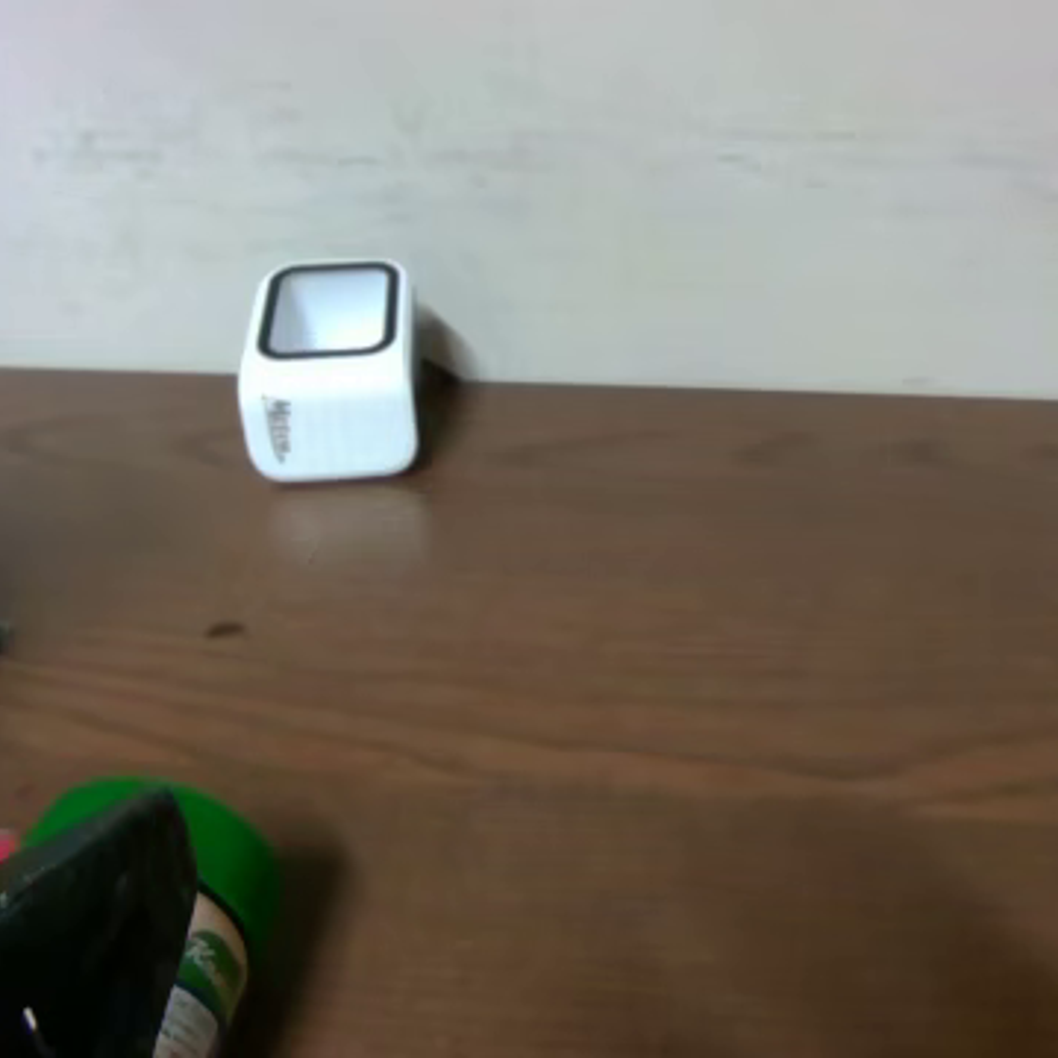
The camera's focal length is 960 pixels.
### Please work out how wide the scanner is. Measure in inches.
3.4

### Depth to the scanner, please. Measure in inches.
19.0

